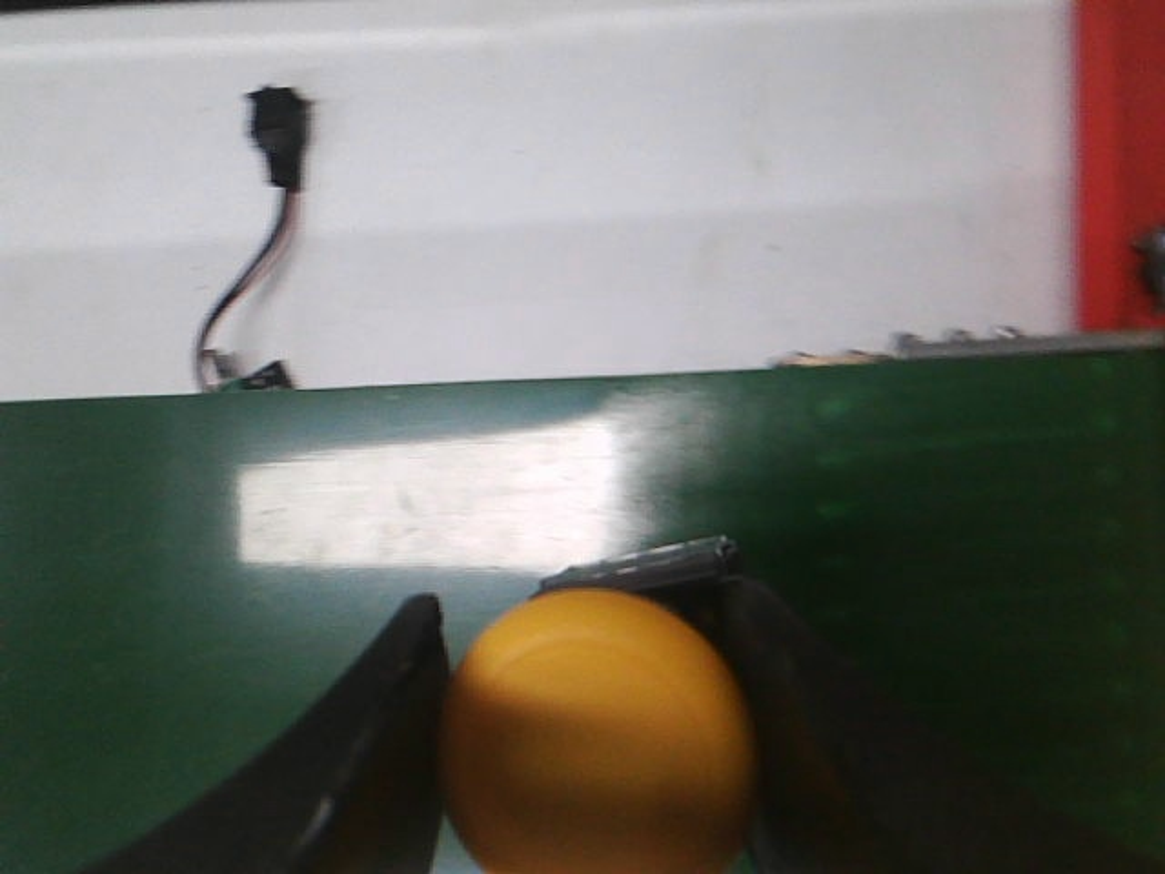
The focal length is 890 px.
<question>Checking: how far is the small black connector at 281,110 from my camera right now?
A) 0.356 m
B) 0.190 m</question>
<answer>A)</answer>
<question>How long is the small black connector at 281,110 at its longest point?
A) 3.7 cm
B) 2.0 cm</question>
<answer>A)</answer>
